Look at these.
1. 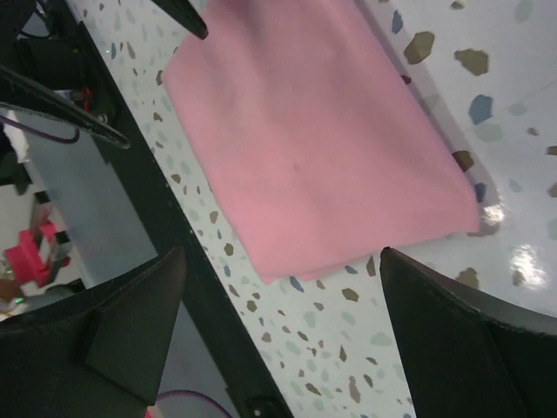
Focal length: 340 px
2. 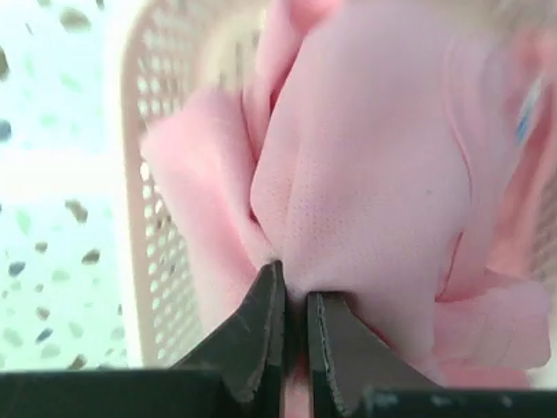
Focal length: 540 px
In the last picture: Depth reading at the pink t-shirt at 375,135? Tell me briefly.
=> It's roughly 13.4 cm from the lens.
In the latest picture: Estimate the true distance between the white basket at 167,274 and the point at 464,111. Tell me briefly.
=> I get 22.2 cm.
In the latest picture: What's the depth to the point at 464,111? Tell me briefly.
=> Its depth is about 14.1 cm.
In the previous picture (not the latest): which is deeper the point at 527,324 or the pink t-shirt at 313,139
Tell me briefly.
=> Probably the pink t-shirt at 313,139.
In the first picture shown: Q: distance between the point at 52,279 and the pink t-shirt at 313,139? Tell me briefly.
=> About 105.5 cm, straight-line.
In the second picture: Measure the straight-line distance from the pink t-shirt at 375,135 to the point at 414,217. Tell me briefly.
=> It comes to 2.3 cm.
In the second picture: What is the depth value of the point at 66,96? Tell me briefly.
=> Depth: 36.0 cm.
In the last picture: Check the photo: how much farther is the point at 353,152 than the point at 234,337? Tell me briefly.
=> About 3.9 cm.
